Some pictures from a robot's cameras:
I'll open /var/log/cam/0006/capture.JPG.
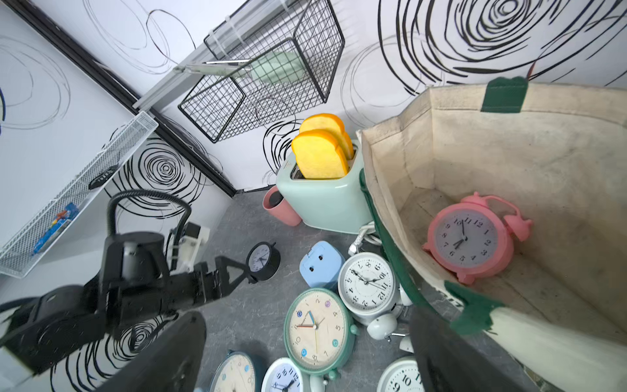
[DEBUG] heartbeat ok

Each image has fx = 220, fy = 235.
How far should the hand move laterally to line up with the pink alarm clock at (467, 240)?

Right: 25.4 centimeters.

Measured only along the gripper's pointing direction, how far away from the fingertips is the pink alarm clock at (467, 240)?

~22.0 centimeters.

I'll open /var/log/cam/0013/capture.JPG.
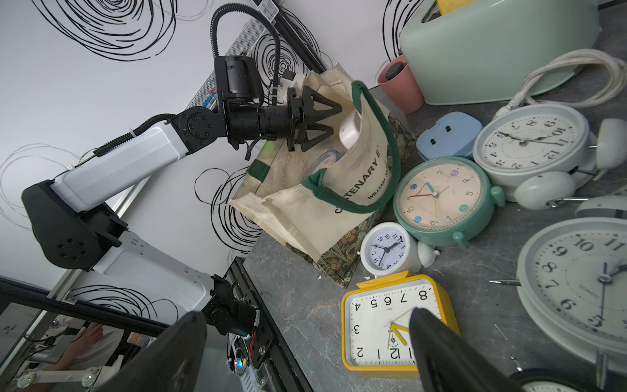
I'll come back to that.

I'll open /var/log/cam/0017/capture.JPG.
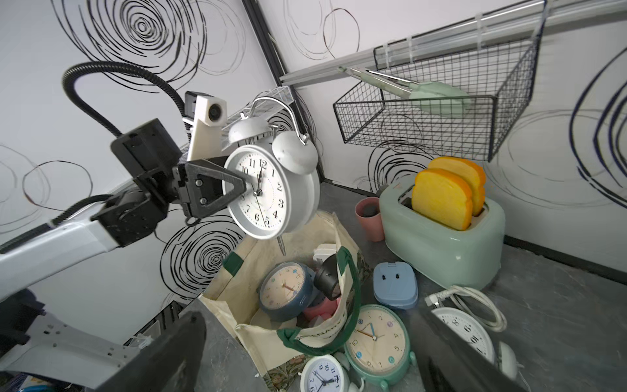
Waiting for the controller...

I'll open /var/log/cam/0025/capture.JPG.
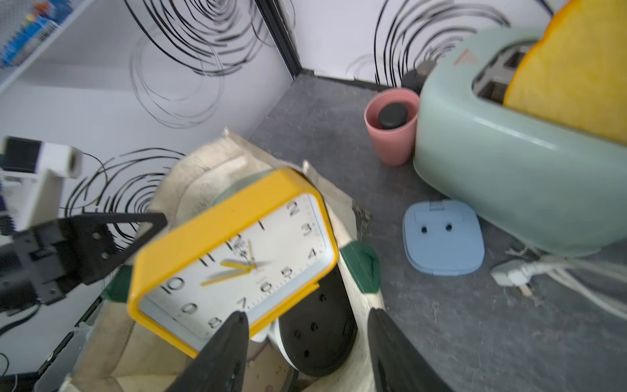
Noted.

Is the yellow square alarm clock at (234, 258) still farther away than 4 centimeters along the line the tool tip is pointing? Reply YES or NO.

YES.

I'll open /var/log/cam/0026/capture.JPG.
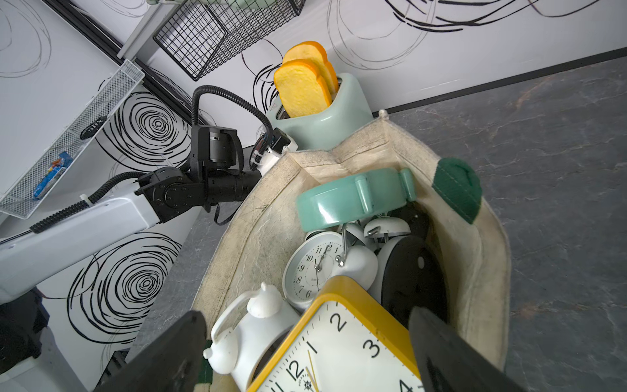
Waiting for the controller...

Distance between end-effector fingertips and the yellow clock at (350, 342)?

~8.1 centimeters.

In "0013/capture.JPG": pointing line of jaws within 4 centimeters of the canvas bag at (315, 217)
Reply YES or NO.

NO.

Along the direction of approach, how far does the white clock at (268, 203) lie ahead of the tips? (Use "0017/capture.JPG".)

~15.8 centimeters.

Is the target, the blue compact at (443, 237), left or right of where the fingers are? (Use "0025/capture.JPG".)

Right.

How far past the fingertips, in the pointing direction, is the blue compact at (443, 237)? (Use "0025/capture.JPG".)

~17.4 centimeters.

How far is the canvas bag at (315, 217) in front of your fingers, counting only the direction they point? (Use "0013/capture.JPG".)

~22.1 centimeters.

